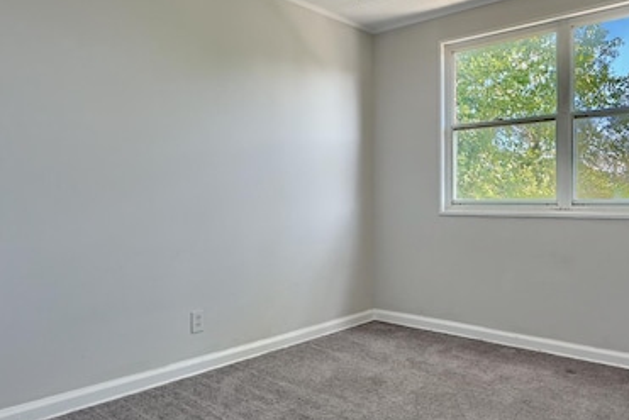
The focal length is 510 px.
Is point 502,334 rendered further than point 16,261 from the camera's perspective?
Yes

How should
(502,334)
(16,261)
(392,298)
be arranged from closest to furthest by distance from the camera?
(16,261) < (502,334) < (392,298)

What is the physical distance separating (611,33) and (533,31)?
20.0 inches

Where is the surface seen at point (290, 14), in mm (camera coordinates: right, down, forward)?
(-166, -1424, 3645)

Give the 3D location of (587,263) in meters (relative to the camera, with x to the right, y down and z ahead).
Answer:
(1.75, 0.34, 3.22)

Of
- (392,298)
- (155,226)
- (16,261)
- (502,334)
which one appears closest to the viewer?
(16,261)

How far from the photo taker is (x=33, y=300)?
2.49m

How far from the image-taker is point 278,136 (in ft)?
11.8

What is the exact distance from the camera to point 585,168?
10.7 ft

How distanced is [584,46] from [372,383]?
8.32 feet

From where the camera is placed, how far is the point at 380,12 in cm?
390

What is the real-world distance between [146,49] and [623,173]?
2955 mm

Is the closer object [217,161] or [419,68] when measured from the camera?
[217,161]

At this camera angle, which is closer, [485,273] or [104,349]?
[104,349]

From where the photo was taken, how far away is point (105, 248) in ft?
8.96

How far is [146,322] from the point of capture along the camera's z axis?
291 cm

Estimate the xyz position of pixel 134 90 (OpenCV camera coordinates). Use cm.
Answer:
(-98, -66, 282)

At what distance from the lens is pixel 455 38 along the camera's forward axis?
12.6 ft

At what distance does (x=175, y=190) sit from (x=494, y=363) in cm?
222

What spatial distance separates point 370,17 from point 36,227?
2.85 metres

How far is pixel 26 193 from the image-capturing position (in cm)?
245

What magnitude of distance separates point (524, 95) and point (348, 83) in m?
1.37

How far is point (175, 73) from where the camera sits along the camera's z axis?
118 inches
